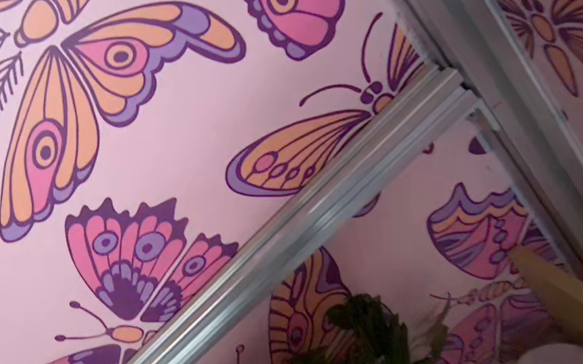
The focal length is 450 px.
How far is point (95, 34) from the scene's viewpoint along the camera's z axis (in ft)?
0.989

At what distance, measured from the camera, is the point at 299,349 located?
45.5cm

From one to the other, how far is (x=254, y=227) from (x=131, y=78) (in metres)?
0.151

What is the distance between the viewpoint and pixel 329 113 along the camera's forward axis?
38.0 cm

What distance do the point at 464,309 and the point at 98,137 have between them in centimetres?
37.3

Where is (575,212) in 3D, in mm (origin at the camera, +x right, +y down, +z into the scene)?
(205, 27, 440)

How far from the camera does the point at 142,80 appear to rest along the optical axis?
12.71 inches

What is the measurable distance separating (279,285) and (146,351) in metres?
0.134

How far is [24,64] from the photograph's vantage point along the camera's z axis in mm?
289

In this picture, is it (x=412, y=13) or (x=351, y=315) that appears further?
(x=351, y=315)

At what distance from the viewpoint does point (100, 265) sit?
1.169 feet

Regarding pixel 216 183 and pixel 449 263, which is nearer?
pixel 216 183

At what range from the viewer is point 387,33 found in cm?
37.6

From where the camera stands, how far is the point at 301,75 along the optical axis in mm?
364

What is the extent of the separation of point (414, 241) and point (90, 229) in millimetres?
284

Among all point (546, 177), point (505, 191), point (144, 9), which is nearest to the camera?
point (144, 9)

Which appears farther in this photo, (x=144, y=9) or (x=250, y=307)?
(x=250, y=307)

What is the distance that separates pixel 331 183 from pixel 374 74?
7.8 cm

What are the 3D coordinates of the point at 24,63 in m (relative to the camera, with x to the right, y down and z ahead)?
(-0.182, -0.081, 0.289)

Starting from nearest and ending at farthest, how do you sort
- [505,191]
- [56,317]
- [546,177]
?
[56,317] < [546,177] < [505,191]

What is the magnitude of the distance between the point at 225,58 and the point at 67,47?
112 millimetres

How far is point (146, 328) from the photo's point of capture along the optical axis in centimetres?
38.8

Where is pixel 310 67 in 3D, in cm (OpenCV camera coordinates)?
(0.8, -7.6, 36.4)
